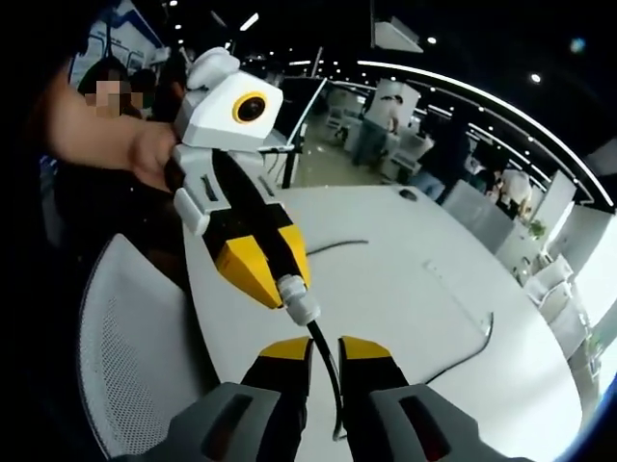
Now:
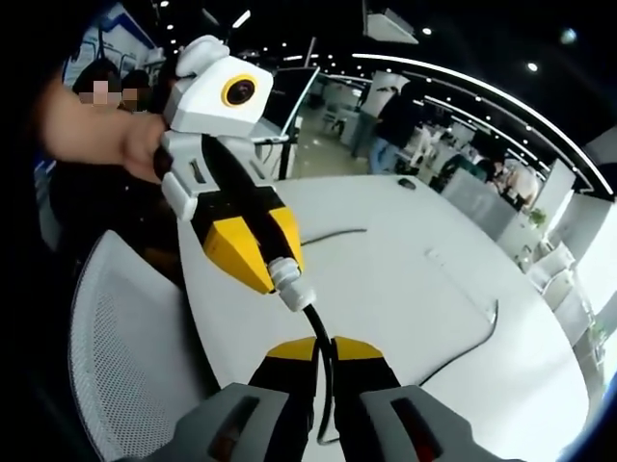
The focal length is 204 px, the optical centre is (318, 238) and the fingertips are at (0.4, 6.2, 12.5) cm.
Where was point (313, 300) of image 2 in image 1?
[317, 315]
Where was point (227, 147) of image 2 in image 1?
[237, 162]
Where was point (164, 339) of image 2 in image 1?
[169, 339]
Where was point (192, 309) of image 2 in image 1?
[197, 312]
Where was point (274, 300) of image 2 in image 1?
[281, 314]
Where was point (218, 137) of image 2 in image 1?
[228, 151]
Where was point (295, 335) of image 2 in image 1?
[289, 335]
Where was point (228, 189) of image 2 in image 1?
[238, 206]
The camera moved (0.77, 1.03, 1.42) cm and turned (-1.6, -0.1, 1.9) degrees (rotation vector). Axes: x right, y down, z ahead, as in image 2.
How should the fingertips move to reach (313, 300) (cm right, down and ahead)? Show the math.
In image 1: (317, 315)
Lens distortion: small
With the camera's turn undone = (317, 315) rotated by (1.6, 0.1, -1.9) degrees = (320, 309)
Disparity in y = 309 − 300 = 9 px, too small to triangulate
Depth by eye ≈ 11.3 cm
Right of the camera = (x − centre x) × depth / focal length = (313 − 318) × 11.3 / 204 = -0.3 cm
Down from the camera = (y − centre y) × depth / focal length = (300 − 238) × 11.3 / 204 = 3.4 cm
Offset = (right, down, depth) − fingertips = (-0.3, 3.4, 11.3) − (0.4, 6.2, 12.5) = (-0.7, -2.8, -1.2) cm
Would closing now pinch that exact spot? no
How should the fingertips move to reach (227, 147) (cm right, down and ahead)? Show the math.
In image 1: (237, 162)
Lens distortion: too large to triangulate
Depth by eye ≈ 14.0 cm
Right of the camera ≈ -7.3 cm
Down from the camera ≈ -7.3 cm
Offset = (right, down, depth) − fingertips = (-7.3, -7.3, 14.0) − (0.4, 6.2, 12.5) = (-7.7, -13.5, 1.5) cm
Would closing now pinch that exact spot? no
